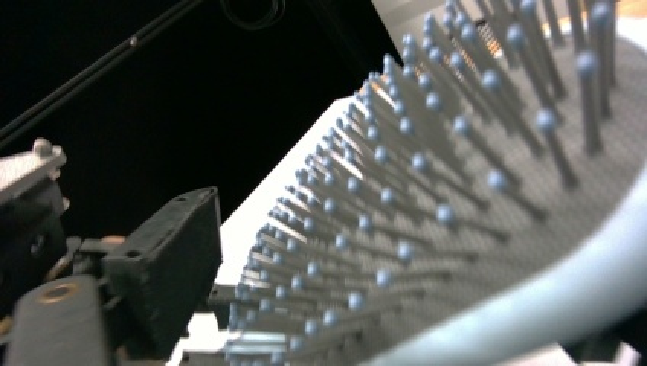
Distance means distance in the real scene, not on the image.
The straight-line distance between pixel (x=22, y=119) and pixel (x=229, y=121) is 0.625 metres.
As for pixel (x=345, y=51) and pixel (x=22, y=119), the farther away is pixel (x=345, y=51).
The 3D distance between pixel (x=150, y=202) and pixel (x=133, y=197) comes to 0.057 metres.
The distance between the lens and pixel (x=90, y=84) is 1.023 metres.
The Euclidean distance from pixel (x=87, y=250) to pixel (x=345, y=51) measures 1.477 metres.
